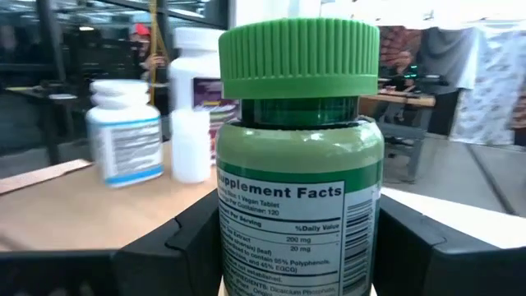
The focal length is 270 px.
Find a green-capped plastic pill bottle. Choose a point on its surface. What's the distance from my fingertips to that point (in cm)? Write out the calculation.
Where the fingertips would meet: at (294, 193), depth: about 10.9 cm
Green-capped plastic pill bottle: at (300, 151), depth: about 6.1 cm
Ahead = object depth - fingertip depth = 6.1 - 10.9 = -4.8 cm
Right of the fingertips: about -0.3 cm
Down from the fingertips: about -1.8 cm
Straight-line distance = sqrt(ahead^2 + right^2 + down^2) = sqrt((-4.8)^2 + (-0.3)^2 + (-1.8)^2) = 5.1 cm
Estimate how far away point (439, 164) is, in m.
2.914
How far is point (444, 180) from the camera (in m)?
2.520
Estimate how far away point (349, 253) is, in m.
0.068
